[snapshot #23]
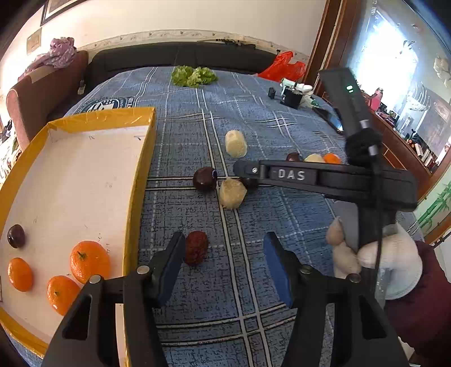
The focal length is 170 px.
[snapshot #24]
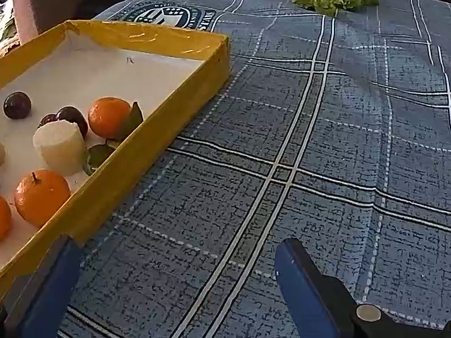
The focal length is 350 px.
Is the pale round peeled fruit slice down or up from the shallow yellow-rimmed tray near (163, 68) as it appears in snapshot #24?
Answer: down
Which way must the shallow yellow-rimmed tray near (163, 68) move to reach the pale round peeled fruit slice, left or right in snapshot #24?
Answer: left
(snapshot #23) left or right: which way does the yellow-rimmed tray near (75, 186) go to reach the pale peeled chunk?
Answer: right
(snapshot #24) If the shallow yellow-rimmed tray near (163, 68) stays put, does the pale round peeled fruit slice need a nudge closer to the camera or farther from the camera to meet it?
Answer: farther
